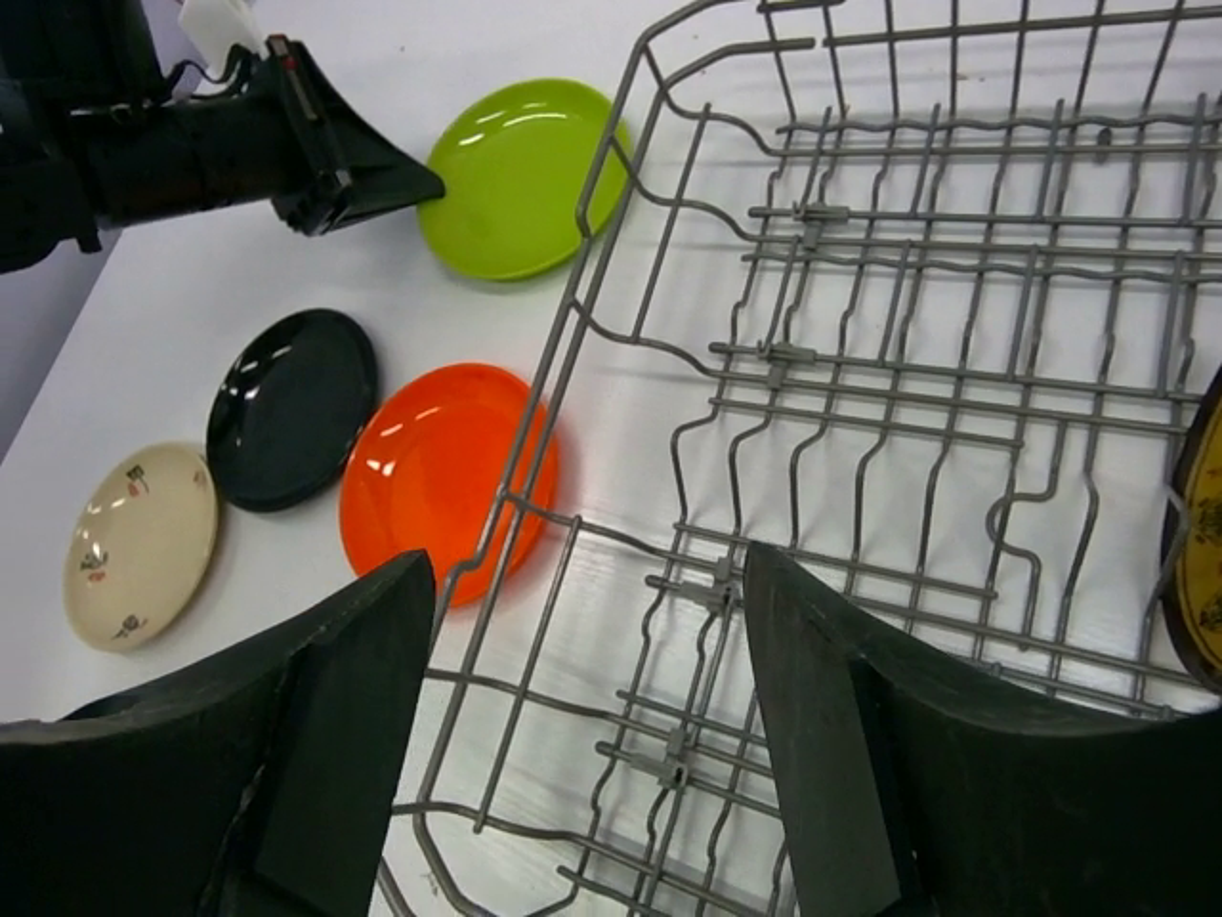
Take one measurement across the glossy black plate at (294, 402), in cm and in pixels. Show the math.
Real span ≈ 14.7 cm
Edges: (239, 507), (341, 314)
Apparent span = √((341 − 239)² + (507 − 314)²) = 218 px
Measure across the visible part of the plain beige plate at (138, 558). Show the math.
Real span ≈ 15.0 cm
Edges: (106, 651), (175, 446)
Apparent span = √((175 − 106)² + (651 − 446)²) = 216 px
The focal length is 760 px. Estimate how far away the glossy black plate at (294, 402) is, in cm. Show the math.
Distance from the camera = focal length × real span ÷ apparent span = 760 × 14.7 ÷ 218 = 51.2 cm
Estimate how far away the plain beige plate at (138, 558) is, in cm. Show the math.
Distance from the camera = focal length × real span ÷ apparent span = 760 × 15.0 ÷ 216 = 52.8 cm
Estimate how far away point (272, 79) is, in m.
0.421
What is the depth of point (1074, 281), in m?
0.349
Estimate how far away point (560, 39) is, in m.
0.548
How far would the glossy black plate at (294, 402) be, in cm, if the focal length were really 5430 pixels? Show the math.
Distance from the camera = focal length × real span ÷ apparent span = 5430 × 14.7 ÷ 218 = 366.2 cm
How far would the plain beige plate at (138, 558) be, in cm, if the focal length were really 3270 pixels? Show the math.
Distance from the camera = focal length × real span ÷ apparent span = 3270 × 15.0 ÷ 216 = 227.1 cm
